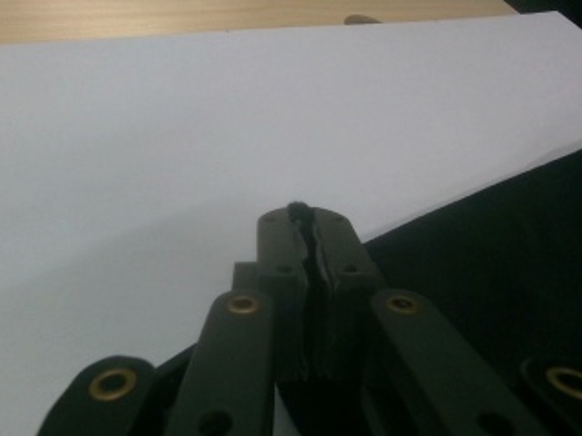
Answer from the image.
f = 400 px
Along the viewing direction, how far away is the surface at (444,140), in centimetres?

about 24.5 cm

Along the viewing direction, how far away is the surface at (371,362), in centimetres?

about 7.4 cm

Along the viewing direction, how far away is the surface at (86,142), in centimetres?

about 16.4 cm

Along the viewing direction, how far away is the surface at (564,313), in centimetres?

about 17.9 cm

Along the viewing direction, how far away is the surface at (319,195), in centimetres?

about 18.9 cm

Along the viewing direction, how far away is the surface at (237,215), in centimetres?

about 16.7 cm

